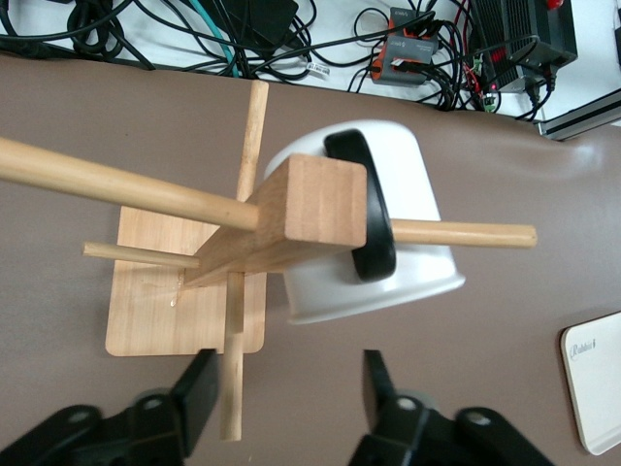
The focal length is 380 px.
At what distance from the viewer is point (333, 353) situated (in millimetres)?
474

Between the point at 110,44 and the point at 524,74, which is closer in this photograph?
the point at 110,44

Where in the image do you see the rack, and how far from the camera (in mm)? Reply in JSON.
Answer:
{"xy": [310, 209], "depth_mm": 105}

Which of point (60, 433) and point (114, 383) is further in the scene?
point (114, 383)

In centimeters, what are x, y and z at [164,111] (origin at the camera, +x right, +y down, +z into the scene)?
(-17.2, -14.5, 43.2)

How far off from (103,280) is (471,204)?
0.550 meters

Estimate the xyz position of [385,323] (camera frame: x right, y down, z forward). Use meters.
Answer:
(0.099, 0.119, 0.516)

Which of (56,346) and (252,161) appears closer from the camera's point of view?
(252,161)

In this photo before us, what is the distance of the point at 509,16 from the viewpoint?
653 mm

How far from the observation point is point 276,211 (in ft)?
0.358

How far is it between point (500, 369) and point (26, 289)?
2.101ft

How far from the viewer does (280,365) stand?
441mm

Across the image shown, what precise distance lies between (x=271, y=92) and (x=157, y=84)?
0.463ft

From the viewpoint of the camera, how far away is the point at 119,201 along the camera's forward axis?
10.3 cm

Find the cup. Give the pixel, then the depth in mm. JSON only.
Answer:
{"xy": [412, 180], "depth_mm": 175}

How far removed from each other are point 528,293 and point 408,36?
1.582 ft

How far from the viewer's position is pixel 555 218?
731mm

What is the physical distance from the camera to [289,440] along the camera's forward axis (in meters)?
0.431

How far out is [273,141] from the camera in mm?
488
